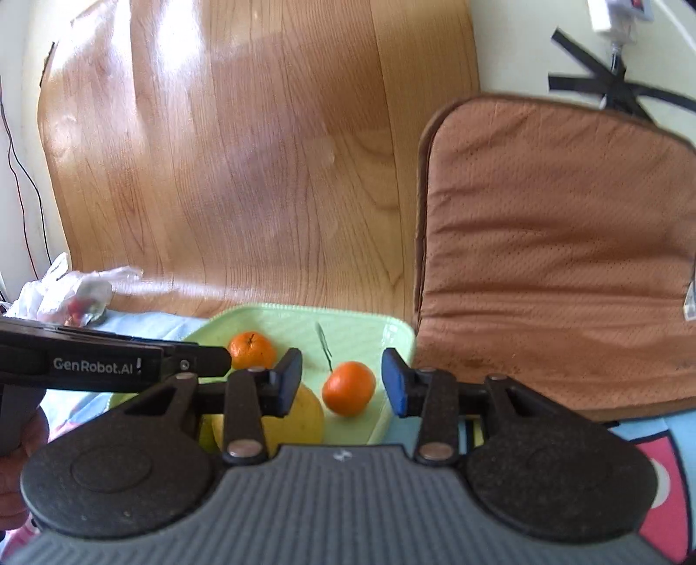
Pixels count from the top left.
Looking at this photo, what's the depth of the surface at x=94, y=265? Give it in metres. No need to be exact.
About 0.50 metres.

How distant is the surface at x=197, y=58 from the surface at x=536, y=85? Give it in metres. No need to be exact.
That's roughly 0.36 metres.

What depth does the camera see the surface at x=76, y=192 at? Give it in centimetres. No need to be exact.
I'd estimate 44 centimetres.

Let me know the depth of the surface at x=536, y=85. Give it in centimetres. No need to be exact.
The camera is 22 centimetres from the surface at x=536, y=85.

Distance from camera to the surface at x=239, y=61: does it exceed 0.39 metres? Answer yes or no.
No

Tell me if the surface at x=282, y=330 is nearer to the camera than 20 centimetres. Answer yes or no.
No

